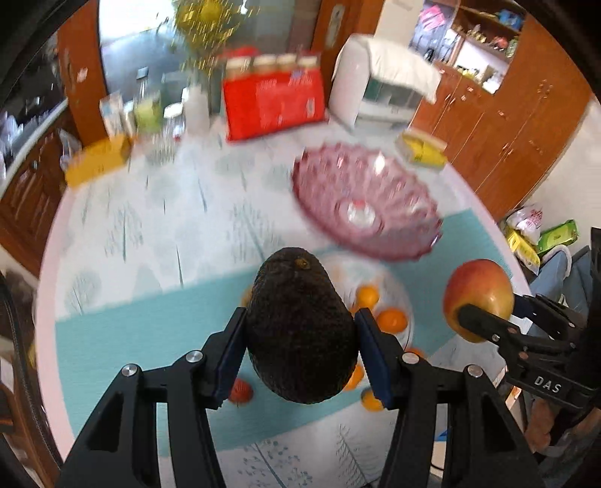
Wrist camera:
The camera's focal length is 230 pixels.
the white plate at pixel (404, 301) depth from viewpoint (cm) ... 33.5
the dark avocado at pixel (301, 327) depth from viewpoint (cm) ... 8.7
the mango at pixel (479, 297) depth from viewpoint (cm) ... 13.1
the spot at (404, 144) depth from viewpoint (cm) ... 55.4
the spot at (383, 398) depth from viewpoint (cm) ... 6.7
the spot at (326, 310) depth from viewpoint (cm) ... 8.9
